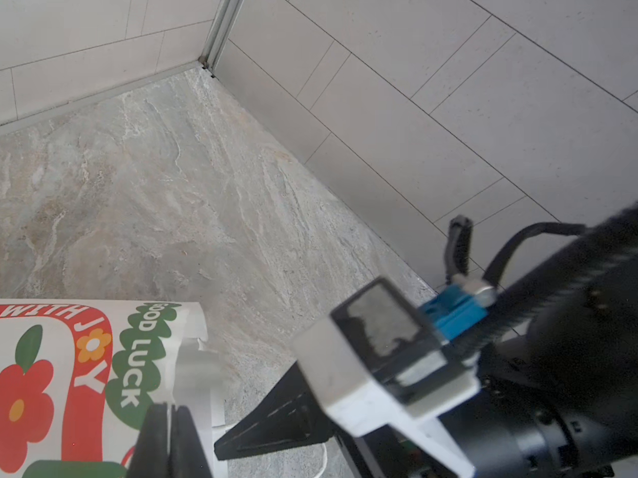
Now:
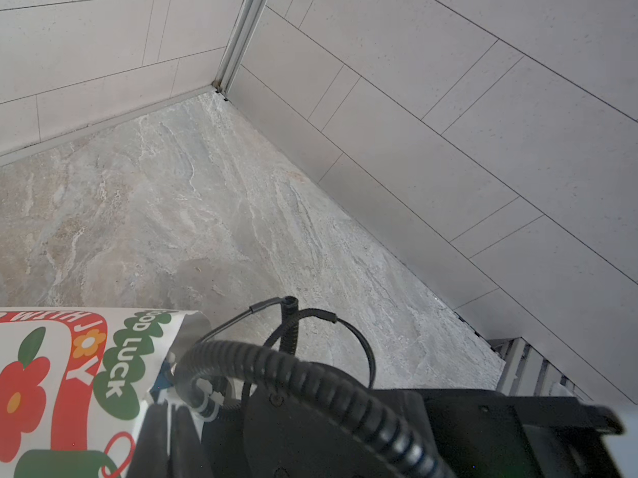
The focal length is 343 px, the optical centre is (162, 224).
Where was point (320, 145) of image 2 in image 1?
[308, 124]
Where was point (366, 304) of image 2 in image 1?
[352, 285]
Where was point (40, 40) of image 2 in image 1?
[13, 7]
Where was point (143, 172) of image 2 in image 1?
[127, 152]
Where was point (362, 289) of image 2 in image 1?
[347, 270]
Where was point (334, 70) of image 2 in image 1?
[324, 46]
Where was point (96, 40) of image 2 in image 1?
[75, 9]
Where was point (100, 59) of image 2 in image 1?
[80, 30]
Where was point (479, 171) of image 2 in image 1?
[465, 152]
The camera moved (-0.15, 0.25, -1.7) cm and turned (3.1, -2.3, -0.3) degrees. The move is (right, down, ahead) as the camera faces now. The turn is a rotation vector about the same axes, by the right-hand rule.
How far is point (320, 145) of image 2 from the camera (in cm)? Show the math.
In image 1: (308, 124)
Lens distortion: small, but non-square pixels can throw off triangulation
Estimated depth ~ 72.3 cm
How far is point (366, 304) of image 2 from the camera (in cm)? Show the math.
In image 1: (352, 285)
Lens distortion: small
With the camera's turn undone = (352, 285) rotated by (-3.1, 2.3, 0.3) degrees = (372, 307)
Disparity in x = 372 - 366 = 6 px, too small to triangulate
Estimated depth ~ 55.0 cm
